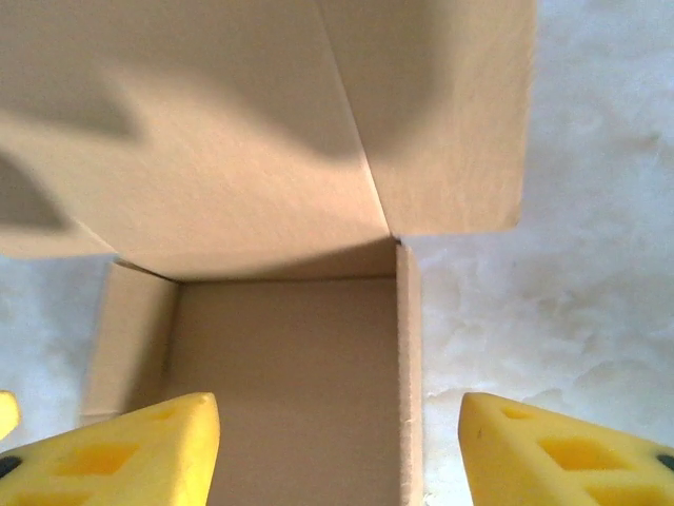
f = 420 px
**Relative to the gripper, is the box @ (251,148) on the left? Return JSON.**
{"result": true}

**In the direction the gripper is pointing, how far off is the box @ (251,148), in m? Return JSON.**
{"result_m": 0.063}

